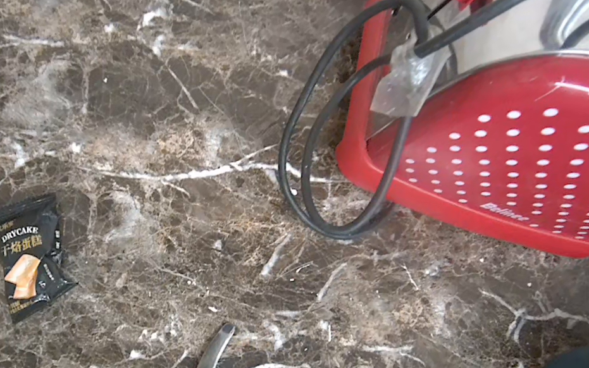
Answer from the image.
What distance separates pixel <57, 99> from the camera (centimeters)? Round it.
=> 33 centimeters
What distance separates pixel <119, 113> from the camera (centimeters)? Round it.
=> 35 centimeters
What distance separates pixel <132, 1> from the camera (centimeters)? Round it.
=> 38 centimeters
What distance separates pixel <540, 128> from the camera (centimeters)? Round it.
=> 29 centimeters
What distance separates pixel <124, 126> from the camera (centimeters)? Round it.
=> 35 centimeters
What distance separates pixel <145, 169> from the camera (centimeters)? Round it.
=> 34 centimeters
